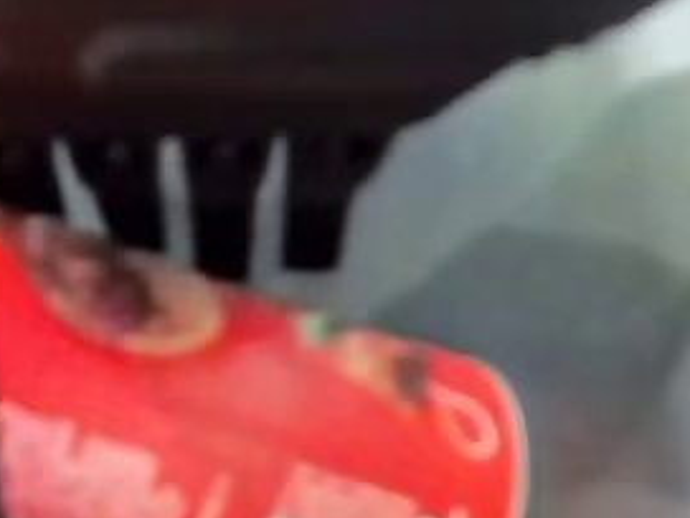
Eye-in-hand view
1. Roughly how much farther back than the spot at pixel <303, 432> is the spot at pixel <511, 224>?
~8.1 cm
2. Answer this for the image: the spot at pixel <686, 417> closer to the camera than the spot at pixel <16, 486>? Yes or no?
No
3. How far away from the viewer does the spot at pixel <34, 440> sit?
~10.5 cm
4. i need the depth for the spot at pixel <79, 288>
~11.1 cm
5. how far between the spot at pixel <303, 432> and the spot at pixel <511, 224>
~9.9 cm
